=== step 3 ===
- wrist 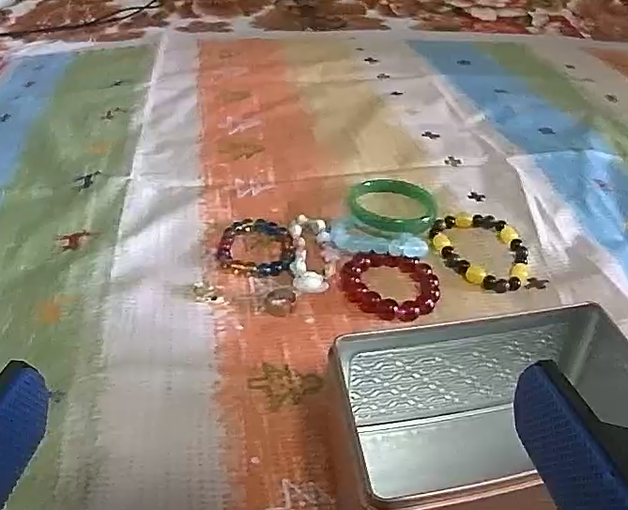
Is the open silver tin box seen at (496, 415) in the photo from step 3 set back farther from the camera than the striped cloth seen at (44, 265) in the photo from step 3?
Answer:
no
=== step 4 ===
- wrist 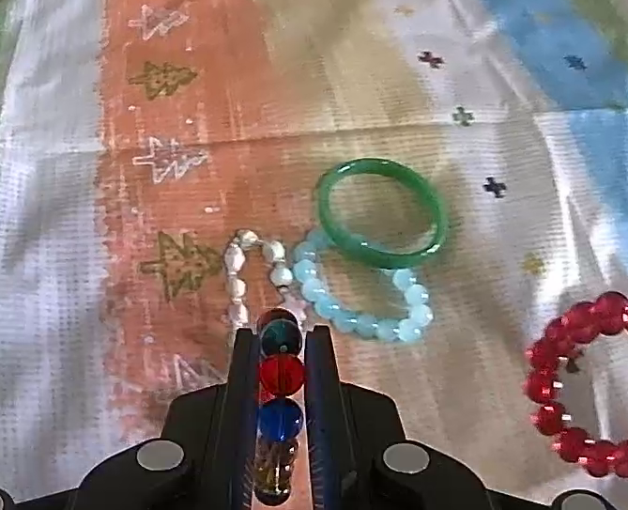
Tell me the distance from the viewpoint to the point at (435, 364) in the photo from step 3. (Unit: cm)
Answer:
27.0 centimetres
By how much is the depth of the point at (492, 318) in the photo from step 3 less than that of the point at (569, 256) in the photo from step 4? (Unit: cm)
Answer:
6.6 centimetres
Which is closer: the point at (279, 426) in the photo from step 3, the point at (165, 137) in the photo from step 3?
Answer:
the point at (279, 426) in the photo from step 3
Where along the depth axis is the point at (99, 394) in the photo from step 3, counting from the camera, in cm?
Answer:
29.7 centimetres
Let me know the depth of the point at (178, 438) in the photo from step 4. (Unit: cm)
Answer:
8.9 centimetres
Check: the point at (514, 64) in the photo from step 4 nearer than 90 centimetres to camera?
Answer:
yes
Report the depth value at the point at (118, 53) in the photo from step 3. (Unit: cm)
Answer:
76.0 centimetres
